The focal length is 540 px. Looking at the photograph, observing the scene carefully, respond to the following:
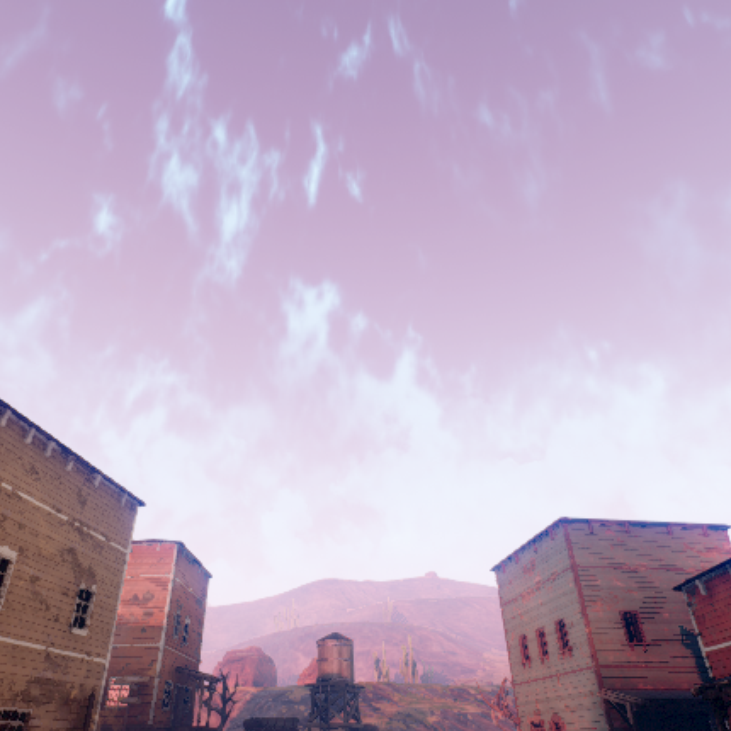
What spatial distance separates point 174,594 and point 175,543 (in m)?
3.08

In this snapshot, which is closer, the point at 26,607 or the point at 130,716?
the point at 26,607

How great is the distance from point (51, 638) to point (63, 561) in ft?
7.72

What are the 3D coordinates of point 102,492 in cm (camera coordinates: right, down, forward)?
(-990, 487, 1949)

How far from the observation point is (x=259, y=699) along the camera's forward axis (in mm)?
48401

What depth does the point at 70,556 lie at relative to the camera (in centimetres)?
1715

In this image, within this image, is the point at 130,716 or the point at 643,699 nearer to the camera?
the point at 643,699

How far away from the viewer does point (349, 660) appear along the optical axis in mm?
34409

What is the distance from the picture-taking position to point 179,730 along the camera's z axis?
2896cm

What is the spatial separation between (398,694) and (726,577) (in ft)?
133

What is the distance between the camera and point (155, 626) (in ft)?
97.4

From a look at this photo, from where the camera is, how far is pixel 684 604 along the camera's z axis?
23093 millimetres

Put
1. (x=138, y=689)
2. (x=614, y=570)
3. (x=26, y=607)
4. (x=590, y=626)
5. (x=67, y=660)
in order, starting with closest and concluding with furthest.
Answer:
1. (x=26, y=607)
2. (x=67, y=660)
3. (x=590, y=626)
4. (x=614, y=570)
5. (x=138, y=689)

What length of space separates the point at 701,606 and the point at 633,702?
4.30 m

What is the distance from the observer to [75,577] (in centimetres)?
1719

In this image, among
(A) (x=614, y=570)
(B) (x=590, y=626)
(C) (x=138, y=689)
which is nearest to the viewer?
(B) (x=590, y=626)

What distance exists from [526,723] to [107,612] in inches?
810

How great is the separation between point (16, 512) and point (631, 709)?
21.5m

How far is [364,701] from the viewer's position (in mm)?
45648

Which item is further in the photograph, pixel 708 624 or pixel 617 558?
pixel 617 558

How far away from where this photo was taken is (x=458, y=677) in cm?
7104

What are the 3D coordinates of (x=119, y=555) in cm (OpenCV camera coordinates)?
(-952, 743, 1980)

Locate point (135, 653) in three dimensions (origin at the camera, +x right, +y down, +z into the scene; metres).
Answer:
(-13.25, 16.66, 28.80)
